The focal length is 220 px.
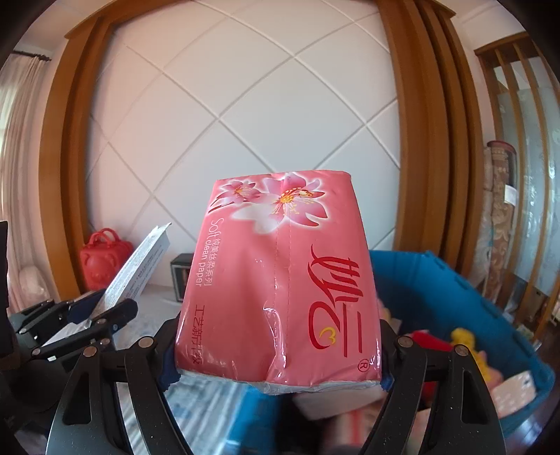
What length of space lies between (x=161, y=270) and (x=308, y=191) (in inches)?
39.54

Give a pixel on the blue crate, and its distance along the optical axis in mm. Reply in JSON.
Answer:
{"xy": [438, 284], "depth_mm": 434}

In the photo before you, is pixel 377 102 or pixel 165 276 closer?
pixel 377 102

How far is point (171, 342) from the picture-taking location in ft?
0.236

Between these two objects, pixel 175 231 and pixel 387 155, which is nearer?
pixel 387 155

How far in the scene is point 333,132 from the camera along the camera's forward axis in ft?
2.517

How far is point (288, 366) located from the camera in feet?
0.205

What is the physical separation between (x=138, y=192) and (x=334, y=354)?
3.389ft

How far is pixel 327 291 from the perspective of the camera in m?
0.078

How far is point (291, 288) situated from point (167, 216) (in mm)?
925

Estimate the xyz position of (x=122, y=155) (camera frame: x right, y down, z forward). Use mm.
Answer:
(-726, -393, 781)

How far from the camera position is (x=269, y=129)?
768 mm

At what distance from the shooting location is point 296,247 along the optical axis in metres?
0.089

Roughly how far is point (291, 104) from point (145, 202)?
75.1cm

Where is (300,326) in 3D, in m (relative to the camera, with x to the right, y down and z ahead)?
(0.008, 0.030, 0.070)

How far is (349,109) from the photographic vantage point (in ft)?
2.413

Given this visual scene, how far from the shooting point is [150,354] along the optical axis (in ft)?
0.204
